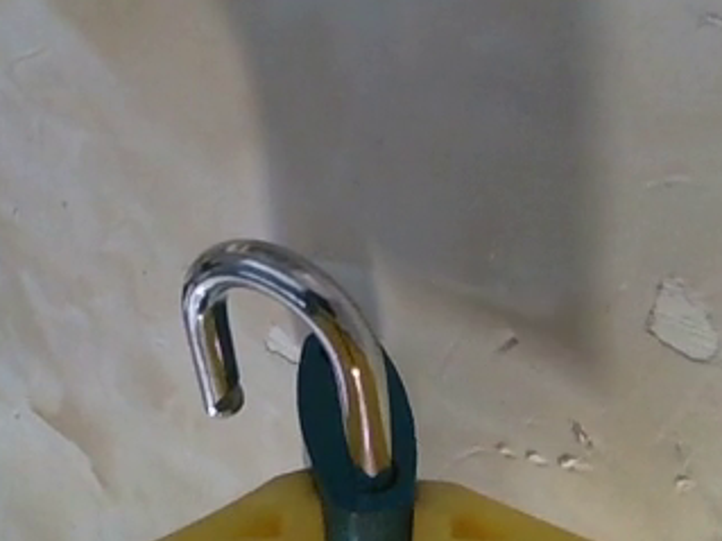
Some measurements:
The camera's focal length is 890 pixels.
* **closer: the spot at pixel [109, 19] or the small blue padlock at [372, 535]:** the small blue padlock at [372, 535]
* **the spot at pixel [643, 401] range from camera:** 8.9 cm
* **the spot at pixel [164, 474]/the spot at pixel [277, 535] farther from lens:** the spot at pixel [164, 474]
* **the spot at pixel [53, 245] depth (from camera):** 15.2 cm
* **the small blue padlock at [372, 535] / the spot at pixel [164, 474] distance:** 6.7 cm
* **the spot at pixel [12, 268] distance to camera:** 16.3 cm
* **the spot at pixel [277, 535] to the spot at pixel [643, 401] dist:** 3.8 cm
* **depth at the spot at pixel [109, 270]:** 14.3 cm
